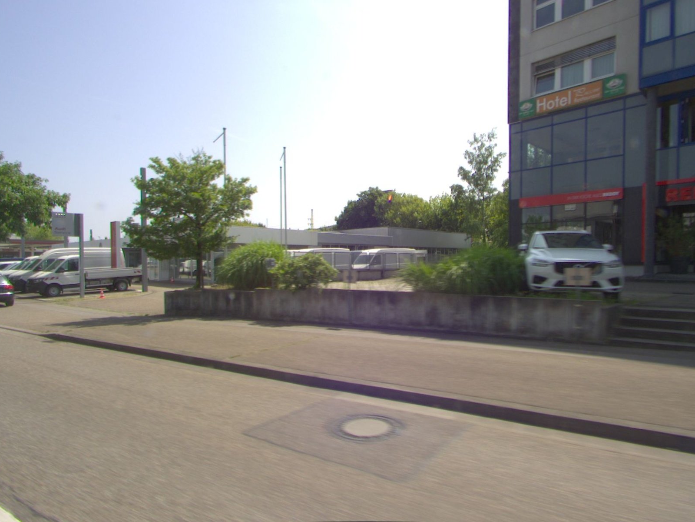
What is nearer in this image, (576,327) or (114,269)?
(576,327)

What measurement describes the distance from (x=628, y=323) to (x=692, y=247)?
11992 mm

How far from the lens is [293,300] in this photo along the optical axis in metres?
11.7

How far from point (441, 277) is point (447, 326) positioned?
42.6 inches

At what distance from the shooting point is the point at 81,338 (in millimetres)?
9554

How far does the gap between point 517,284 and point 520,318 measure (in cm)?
159

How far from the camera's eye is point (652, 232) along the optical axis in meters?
15.8

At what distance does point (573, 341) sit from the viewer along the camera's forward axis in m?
7.66

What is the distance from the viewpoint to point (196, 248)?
1460cm

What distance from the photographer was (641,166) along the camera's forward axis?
17.2 m

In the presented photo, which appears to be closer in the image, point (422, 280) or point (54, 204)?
point (422, 280)

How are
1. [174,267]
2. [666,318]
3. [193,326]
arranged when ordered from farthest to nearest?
1. [174,267]
2. [193,326]
3. [666,318]

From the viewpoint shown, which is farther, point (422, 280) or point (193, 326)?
point (193, 326)

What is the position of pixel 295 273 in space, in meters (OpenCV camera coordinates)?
(-1.37, 0.32, 11.44)

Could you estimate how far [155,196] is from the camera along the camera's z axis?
1321 cm

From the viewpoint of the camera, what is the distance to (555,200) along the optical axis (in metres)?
19.6

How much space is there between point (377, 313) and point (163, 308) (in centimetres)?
1158

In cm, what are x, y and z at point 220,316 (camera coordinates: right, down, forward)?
(-391, 164, 1334)

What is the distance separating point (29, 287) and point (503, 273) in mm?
26471

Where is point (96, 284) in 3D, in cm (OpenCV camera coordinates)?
(-1537, 139, 2673)

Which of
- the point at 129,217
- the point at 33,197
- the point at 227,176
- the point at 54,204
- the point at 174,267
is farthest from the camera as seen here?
the point at 174,267

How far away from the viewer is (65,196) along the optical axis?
26.4 metres

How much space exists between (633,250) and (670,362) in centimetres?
1352
